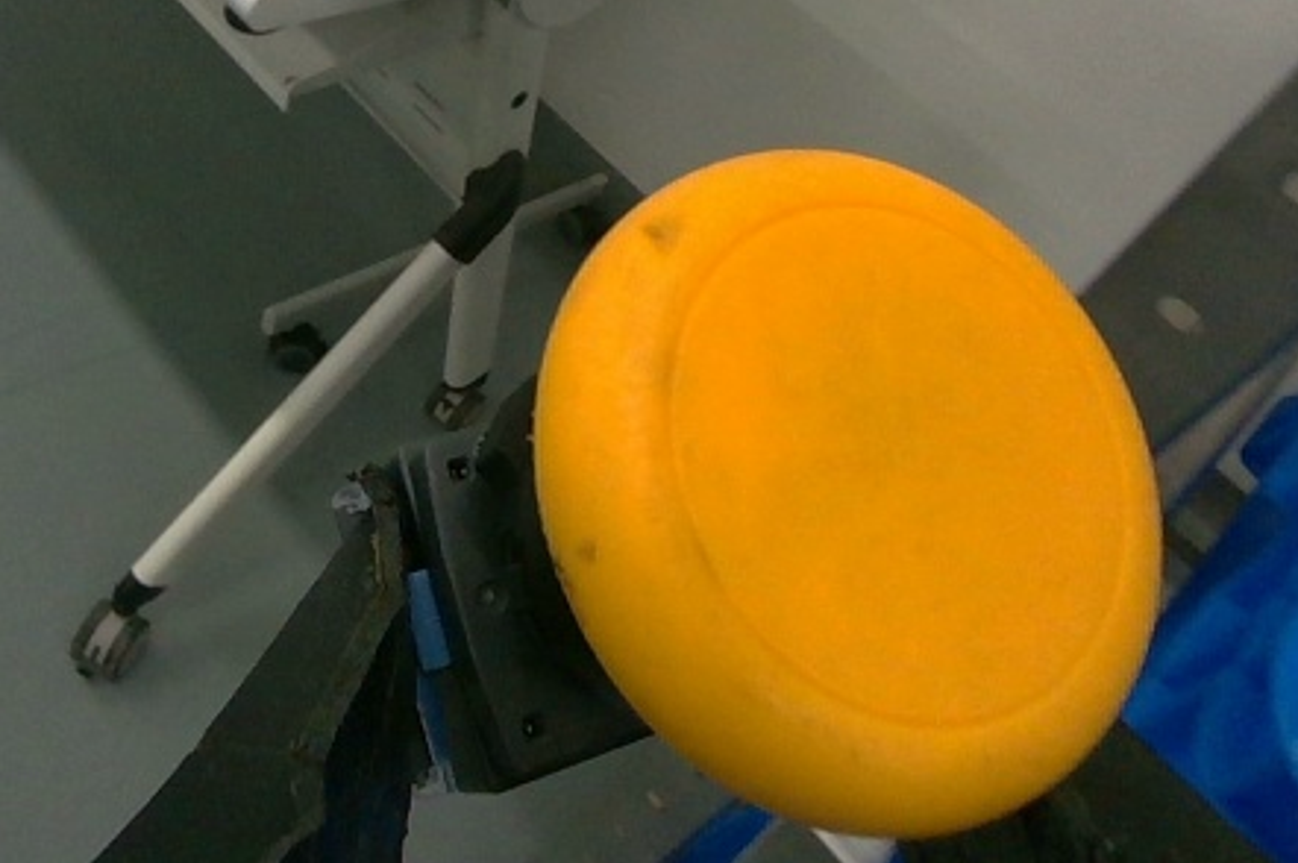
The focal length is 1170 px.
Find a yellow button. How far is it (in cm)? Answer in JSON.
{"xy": [847, 488], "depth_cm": 6.1}
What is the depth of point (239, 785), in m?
0.067
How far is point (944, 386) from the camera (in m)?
0.064
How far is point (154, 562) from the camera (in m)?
1.004
